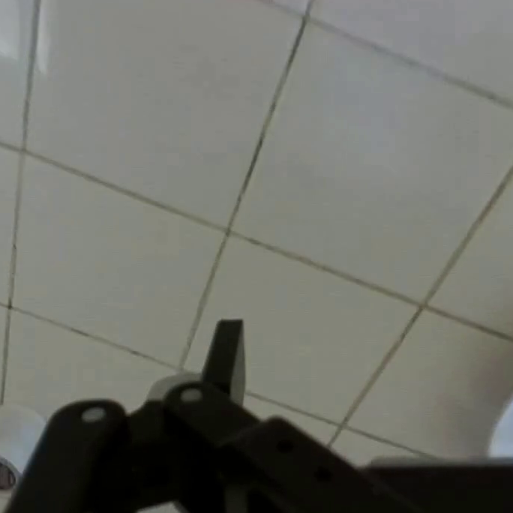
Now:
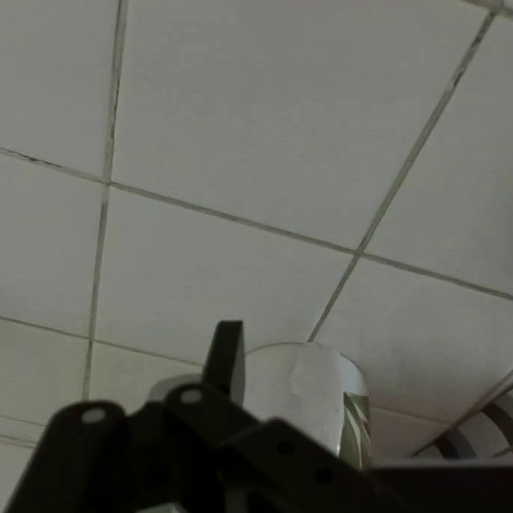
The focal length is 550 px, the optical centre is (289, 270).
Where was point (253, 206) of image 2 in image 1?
[273, 393]
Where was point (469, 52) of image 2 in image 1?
[409, 326]
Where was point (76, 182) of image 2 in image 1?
[160, 368]
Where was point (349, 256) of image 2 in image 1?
[336, 429]
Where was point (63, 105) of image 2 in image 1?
[163, 328]
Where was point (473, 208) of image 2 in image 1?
[418, 407]
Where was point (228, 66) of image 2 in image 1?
[266, 318]
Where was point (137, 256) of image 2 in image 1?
hidden
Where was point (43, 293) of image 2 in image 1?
hidden
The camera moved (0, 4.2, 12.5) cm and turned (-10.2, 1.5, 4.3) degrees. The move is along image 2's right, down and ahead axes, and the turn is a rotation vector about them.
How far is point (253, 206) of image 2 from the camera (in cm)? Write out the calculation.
In image 1: (273, 393)
Lens distortion: small
Without the rotation = (273, 393) rotated by (10.2, -1.5, -4.3) degrees = (265, 295)
Shift in y = 295 - 206 = 89 px
Pixels from centre = 295 - 270 = 25 px
Depth = (focal length * move down - pixels from centre * move ahead) / shift = (550 * 4.2 - 25 * 12.5) / 89 = (2310 - 312.5) / 89 = 1997.5 / 89 = 22.4 cm
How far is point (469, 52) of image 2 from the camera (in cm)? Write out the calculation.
In image 1: (409, 326)
Lens distortion: small
Without the rotation = (409, 326) rotated by (10.2, -1.5, -4.3) degrees = (394, 219)
Shift in y = 219 - 52 = 167 px
Pixels from centre = 219 - 270 = -51 px
Depth = (focal length * move down - pixels from centre * move ahead) / shift = (550 * 4.2 - (-51) * 12.5) / 167 = (2310 - (-637.5)) / 167 = 2947.5 / 167 = 17.6 cm
